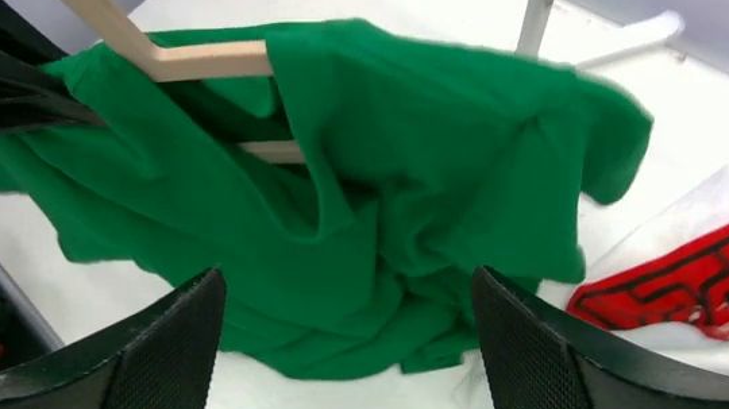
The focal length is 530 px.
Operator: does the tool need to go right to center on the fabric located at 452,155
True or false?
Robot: true
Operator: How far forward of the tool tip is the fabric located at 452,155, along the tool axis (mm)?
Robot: 112 mm
